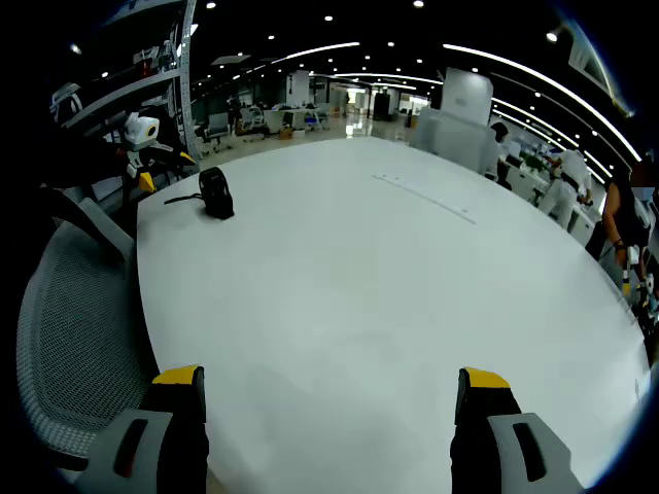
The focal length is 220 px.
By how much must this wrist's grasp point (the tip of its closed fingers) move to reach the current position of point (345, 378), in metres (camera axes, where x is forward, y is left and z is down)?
(0.055, -0.008, 0.044)

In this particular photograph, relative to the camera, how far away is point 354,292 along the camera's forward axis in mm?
254

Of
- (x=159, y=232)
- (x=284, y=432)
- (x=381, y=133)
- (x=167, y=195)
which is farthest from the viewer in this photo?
(x=381, y=133)

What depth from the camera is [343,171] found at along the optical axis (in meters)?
0.542

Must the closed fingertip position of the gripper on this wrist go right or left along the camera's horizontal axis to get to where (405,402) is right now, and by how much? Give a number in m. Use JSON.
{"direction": "right", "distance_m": 0.062}

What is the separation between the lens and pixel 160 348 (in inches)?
6.85

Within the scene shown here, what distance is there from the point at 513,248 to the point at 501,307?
20.2 cm

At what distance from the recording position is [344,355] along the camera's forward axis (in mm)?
197

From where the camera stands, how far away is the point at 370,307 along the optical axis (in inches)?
9.47

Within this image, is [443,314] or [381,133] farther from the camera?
[381,133]

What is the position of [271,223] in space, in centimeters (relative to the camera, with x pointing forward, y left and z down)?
(34.6, 10.1, -6.5)

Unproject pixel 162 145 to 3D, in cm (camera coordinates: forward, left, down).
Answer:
(30.9, 36.6, -25.2)

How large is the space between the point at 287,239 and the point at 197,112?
5398 mm

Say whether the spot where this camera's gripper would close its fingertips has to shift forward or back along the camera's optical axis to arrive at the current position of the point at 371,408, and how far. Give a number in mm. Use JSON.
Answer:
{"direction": "forward", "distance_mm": 35}

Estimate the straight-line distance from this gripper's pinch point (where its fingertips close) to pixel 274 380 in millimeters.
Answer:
87

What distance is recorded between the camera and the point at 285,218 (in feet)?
1.181

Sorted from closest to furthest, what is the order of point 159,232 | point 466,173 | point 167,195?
1. point 159,232
2. point 167,195
3. point 466,173

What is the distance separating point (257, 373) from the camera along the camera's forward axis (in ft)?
0.579

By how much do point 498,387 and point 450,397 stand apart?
0.125 metres

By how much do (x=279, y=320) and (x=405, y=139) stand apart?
16.134 feet

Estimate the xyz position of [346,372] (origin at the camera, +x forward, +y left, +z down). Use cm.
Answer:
(18.5, -1.3, 10.1)

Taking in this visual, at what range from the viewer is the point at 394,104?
460.9cm

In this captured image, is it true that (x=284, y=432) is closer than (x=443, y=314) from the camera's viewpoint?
Yes

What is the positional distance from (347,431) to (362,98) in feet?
21.281

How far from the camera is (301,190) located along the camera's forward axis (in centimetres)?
44.0

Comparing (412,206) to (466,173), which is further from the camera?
(466,173)

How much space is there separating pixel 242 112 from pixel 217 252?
16.397 feet
